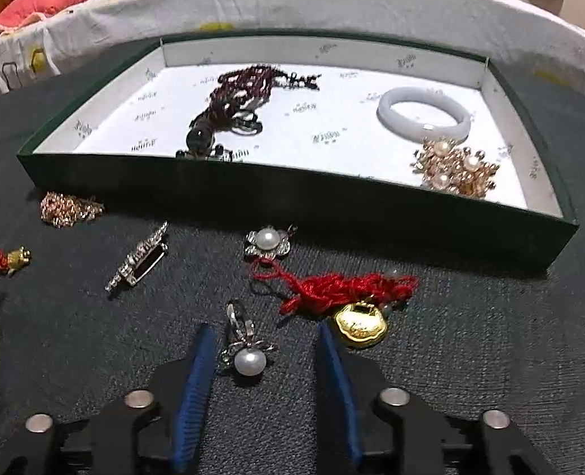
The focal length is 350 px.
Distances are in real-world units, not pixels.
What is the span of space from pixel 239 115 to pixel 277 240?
122mm

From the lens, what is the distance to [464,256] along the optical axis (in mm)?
148

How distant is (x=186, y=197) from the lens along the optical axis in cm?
16.6

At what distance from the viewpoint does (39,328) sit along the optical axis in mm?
129

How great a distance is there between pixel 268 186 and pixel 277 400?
0.286 feet

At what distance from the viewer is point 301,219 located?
0.16 metres

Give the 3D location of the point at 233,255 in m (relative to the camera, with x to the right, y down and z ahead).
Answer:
(-0.027, 0.008, 0.155)

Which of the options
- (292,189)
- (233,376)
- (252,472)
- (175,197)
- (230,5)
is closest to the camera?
(252,472)

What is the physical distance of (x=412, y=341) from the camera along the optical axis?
0.12 metres

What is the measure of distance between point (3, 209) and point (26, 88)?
1.152ft

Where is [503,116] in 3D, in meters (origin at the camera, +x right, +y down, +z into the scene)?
(0.159, -0.091, 0.212)

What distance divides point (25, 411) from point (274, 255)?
0.14m

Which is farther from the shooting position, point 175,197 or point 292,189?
point 175,197

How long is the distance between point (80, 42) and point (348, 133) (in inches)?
28.96

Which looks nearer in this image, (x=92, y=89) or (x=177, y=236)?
(x=177, y=236)

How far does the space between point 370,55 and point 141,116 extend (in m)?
0.20

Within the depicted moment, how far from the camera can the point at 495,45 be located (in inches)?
15.79

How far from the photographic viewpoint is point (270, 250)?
5.94 inches

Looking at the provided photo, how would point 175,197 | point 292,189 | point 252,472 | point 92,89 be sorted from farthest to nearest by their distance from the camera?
point 92,89, point 175,197, point 292,189, point 252,472

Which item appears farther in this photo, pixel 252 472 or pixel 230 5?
pixel 230 5

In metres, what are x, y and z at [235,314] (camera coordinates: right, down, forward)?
(-0.022, 0.030, 0.130)

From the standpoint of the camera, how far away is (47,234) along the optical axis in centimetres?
17.0

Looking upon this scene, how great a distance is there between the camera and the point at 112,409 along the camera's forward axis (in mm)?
65
